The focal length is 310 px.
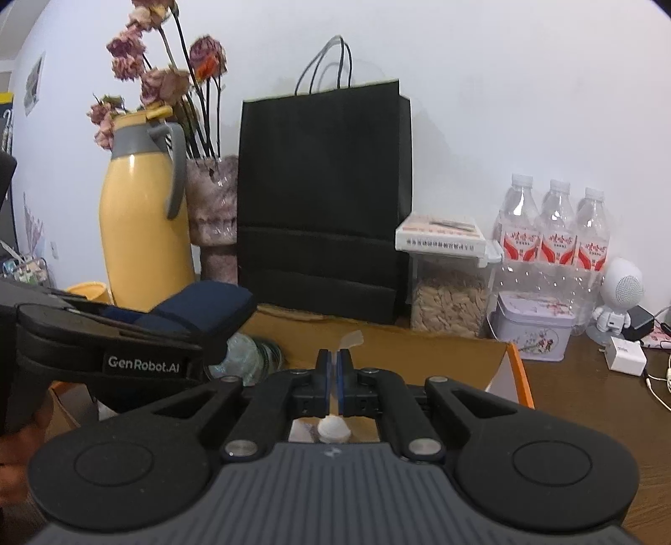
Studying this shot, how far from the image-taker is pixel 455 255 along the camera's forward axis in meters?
0.31

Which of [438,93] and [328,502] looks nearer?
[328,502]

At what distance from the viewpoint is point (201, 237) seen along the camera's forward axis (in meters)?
0.48

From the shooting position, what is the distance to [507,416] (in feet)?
0.20

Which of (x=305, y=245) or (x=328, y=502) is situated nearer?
(x=328, y=502)

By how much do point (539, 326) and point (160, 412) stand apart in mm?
390

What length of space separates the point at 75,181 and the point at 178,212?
36.69 inches

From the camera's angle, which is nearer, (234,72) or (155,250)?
(155,250)

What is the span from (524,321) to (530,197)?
0.18m

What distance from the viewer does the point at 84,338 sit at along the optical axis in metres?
0.08

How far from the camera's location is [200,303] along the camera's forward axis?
0.21 meters

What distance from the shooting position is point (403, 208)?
0.39 metres

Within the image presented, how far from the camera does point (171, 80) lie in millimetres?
339

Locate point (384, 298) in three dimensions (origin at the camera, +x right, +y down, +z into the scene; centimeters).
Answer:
(6.5, 2.3, 40.4)

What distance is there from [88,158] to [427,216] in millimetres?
1074

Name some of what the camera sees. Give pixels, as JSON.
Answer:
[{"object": "crumpled clear bag", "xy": [242, 356]}]

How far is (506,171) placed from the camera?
0.40m

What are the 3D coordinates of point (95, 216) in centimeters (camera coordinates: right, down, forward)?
(-80.6, -21.6, 81.6)
